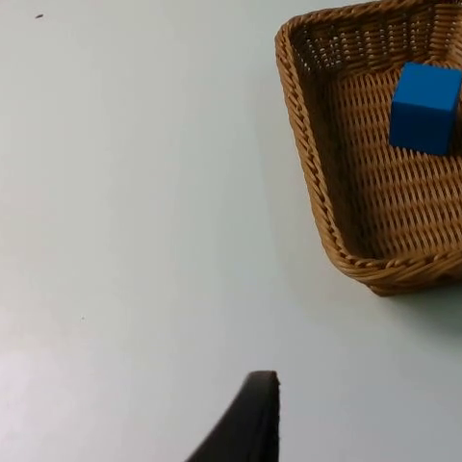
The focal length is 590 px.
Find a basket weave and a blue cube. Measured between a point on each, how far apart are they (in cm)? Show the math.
Basket weave: at (411, 220), depth ≈ 46.7 cm
Blue cube: at (425, 98), depth ≈ 47.0 cm
Gap across the image ≈ 9.8 cm
Depth gap = 47.0 - 46.7 = 0.3 cm
Straight-line distance = √(gap across the image² + depth gap²) = √(9.8² + 0.3²) = 9.8 cm
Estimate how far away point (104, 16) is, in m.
0.675
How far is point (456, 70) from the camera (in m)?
0.487
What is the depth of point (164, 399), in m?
0.407
